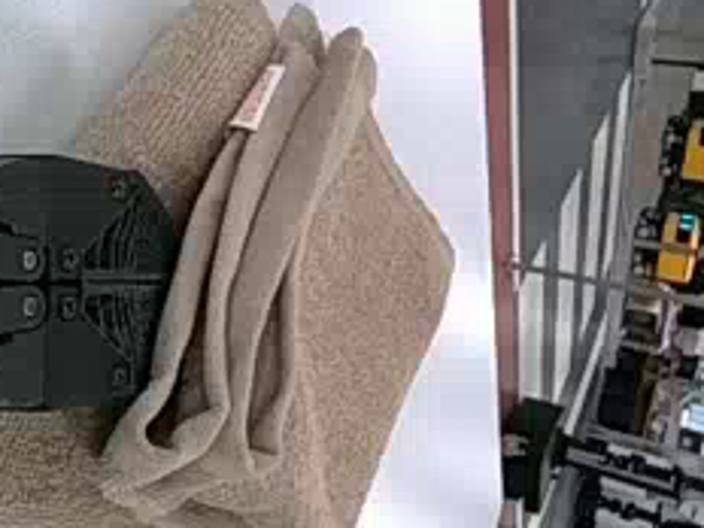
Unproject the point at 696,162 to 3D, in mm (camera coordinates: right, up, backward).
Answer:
(4762, 1410, -8750)

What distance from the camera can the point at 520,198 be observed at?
11.969 ft

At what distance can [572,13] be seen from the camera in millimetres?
3869

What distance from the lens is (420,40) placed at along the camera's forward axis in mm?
388

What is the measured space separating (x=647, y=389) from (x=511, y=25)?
777.9 cm

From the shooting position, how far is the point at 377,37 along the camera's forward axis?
0.35 m

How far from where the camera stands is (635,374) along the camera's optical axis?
9.07 meters

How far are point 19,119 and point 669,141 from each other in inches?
406.33

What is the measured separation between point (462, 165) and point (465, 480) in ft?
1.15

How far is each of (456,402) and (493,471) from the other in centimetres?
21.5

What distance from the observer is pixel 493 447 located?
733mm

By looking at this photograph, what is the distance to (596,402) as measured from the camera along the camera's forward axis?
8768 mm

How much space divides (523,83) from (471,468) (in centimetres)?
296.2

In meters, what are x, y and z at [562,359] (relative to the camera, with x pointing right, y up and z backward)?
(1.873, -0.849, -5.681)

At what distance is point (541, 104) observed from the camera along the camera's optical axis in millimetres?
3676

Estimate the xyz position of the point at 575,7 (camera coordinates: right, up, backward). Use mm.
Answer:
(1358, 1561, -3931)

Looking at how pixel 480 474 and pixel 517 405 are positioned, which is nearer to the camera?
pixel 480 474

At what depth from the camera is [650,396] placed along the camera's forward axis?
30.540 feet

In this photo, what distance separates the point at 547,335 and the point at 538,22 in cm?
245.2
